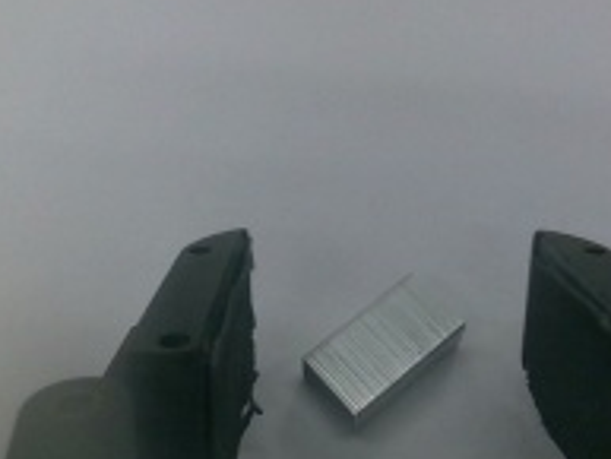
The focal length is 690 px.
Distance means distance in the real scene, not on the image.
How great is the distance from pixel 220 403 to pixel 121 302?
5.3 centimetres

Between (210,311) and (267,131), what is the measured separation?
0.07m

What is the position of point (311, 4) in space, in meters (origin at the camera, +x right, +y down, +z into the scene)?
(0.002, -0.053, 0.163)

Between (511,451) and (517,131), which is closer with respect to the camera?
(511,451)

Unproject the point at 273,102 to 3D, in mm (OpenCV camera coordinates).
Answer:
(-6, -27, 145)

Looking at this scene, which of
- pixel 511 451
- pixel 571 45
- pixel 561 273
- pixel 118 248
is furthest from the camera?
pixel 571 45

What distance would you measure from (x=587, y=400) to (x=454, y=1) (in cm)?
11.6

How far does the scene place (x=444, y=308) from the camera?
11.1 cm

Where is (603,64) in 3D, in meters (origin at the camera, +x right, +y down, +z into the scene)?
(0.066, -0.037, 0.151)

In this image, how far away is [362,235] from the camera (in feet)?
0.41

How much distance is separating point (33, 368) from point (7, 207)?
35 mm

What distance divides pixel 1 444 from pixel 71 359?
0.02m

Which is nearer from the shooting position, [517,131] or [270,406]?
[270,406]

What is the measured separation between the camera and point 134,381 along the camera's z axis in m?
0.07

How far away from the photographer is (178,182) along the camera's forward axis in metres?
0.13

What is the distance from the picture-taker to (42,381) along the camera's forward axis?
0.11m

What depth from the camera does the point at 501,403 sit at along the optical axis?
0.11 meters

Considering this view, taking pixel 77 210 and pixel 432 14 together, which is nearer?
pixel 77 210

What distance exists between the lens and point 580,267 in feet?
0.27

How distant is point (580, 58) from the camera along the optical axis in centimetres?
15.2

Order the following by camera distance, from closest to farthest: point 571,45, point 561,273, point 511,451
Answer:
point 561,273 → point 511,451 → point 571,45

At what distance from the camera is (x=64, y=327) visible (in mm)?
117

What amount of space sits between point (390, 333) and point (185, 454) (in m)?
0.05
